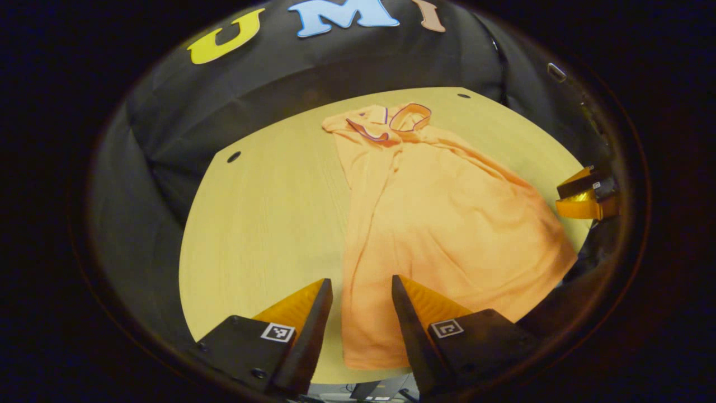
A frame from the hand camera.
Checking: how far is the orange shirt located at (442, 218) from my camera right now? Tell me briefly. 20.9 centimeters or so.
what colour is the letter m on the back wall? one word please blue
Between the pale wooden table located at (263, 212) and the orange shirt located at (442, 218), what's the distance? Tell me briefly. roughly 28.3 centimeters
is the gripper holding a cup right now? no, there's no cup in it
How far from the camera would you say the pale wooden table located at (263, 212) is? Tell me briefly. 28.3 centimeters or so.
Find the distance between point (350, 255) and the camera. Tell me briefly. Looks like 20.4 centimeters.
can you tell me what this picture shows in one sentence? a fisheye view of a gripper with two open fingers over a wooden table with an orange garment laid on it, and some big letters on a dark backdrop behind.
